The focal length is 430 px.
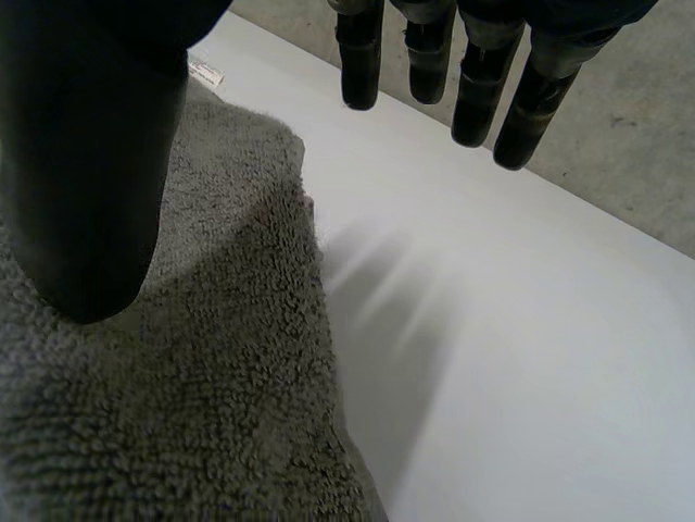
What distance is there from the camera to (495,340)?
0.287 metres

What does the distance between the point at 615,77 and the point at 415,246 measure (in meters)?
0.401

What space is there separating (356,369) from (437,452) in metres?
0.057

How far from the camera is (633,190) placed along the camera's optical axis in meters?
0.566

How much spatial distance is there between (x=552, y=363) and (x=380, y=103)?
42.8 cm

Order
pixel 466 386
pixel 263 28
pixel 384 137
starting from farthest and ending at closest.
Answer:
pixel 263 28
pixel 384 137
pixel 466 386

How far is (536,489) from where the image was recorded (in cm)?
22.1

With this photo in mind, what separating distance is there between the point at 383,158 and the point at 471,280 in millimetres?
176

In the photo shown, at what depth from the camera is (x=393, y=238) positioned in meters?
0.334

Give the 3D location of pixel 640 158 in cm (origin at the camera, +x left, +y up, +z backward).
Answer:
(-38.4, 12.8, -54.8)

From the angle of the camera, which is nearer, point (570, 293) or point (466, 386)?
point (466, 386)

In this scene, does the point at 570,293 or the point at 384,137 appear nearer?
the point at 570,293

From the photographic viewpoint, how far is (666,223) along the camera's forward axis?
22.22 inches

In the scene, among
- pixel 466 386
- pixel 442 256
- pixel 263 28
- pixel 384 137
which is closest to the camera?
pixel 466 386

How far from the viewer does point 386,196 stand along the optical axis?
38.3 cm

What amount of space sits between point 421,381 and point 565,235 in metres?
0.317

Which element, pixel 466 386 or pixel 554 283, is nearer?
pixel 466 386

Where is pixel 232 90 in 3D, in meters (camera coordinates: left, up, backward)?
(0.116, 0.174, -0.445)

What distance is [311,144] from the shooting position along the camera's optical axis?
0.407 metres

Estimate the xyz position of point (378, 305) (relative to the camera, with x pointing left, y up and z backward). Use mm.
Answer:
(-22, -30, -272)

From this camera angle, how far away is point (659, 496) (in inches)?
9.63

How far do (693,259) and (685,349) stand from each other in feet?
0.885

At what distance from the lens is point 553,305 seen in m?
0.347
